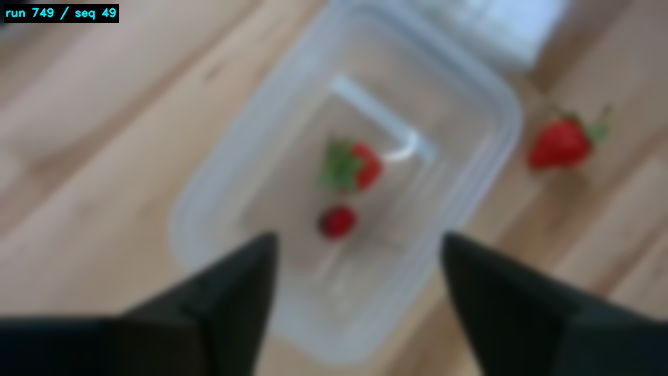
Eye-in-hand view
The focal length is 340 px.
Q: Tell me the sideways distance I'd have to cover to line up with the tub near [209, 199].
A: 7.5 cm to the left.
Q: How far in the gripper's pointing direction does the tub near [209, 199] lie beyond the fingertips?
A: Close to 6.5 cm.
